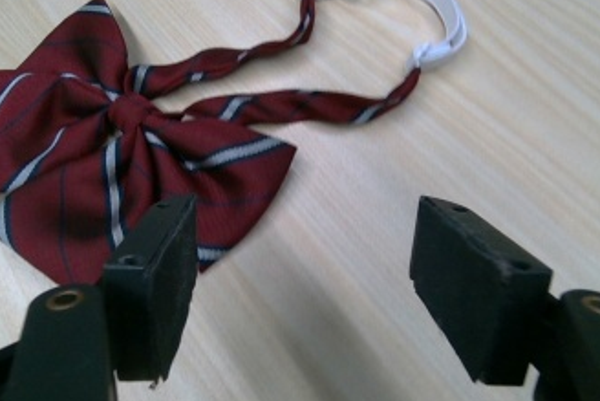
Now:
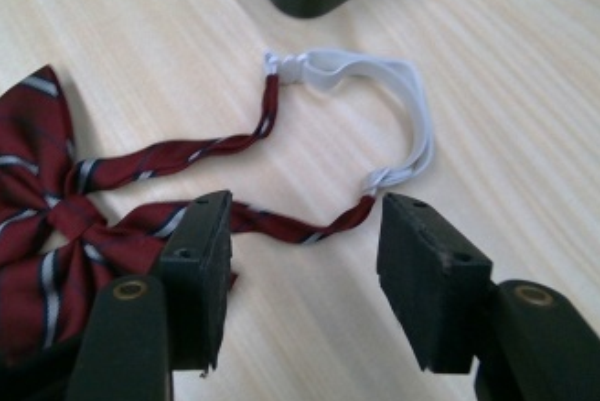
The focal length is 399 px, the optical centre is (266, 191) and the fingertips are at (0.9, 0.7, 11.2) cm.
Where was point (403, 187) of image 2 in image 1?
[442, 71]
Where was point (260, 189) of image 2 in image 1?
[306, 84]
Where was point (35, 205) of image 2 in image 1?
[95, 104]
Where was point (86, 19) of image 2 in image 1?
out of view
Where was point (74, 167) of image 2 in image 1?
[130, 70]
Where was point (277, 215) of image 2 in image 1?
[330, 92]
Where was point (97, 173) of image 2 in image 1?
[151, 76]
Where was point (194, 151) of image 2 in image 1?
[239, 54]
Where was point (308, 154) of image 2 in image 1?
[347, 53]
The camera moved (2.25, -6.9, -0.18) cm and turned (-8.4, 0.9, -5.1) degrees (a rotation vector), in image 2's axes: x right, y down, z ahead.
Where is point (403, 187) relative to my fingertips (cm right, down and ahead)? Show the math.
Same point in image 1: (442, 71)
Lens distortion: small
With the camera's turn undone = (442, 71) rotated by (8.4, -0.9, 5.1) degrees = (457, 22)
Parallax in y = 22 - 187 = -165 px
Pixels from centre = 22 - 191 = -169 px
Depth = (focal length * move down - pixels from centre * move ahead) / parallax = (399 * (-6.9) - (-169) * (-0.18)) / (-165) = (-2753.1 - 30.42) / (-165) = -2783.52 / (-165) = 16.9 cm
Right of the camera = (x - centre x) * depth / focal length = (403 - 266) * 16.9 / 399 = 5.8 cm
Down from the camera = (y - centre y) * depth / focal length = (187 - 191) * 16.9 / 399 = -0.2 cm
From the fingertips = (right, down, depth) - fingertips = (5.8, -0.2, 16.9) - (0.9, 0.7, 11.2) = (4.9, -0.9, 5.7) cm
Between the fingers? no
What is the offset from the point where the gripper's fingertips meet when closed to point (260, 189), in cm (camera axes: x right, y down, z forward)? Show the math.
Same point in image 1: (306, 84)
Lens distortion: small
With the camera's turn undone = (306, 84) rotated by (8.4, -0.9, 5.1) degrees = (314, 23)
Parallax in y = 23 - 189 = -166 px
Pixels from centre = 23 - 191 = -168 px
Depth = (focal length * move down - pixels from centre * move ahead) / parallax = (399 * (-6.9) - (-168) * (-0.18)) / (-166) = (-2753.1 - 30.24) / (-166) = -2783.34 / (-166) = 16.8 cm
Right of the camera = (x - centre x) * depth / focal length = (260 - 266) * 16.8 / 399 = -0.3 cm
Down from the camera = (y - centre y) * depth / focal length = (189 - 191) * 16.8 / 399 = -0.1 cm
From the fingertips = (right, down, depth) - fingertips = (-0.3, -0.1, 16.8) - (0.9, 0.7, 11.2) = (-1.2, -0.8, 5.6) cm
Between the fingers? no
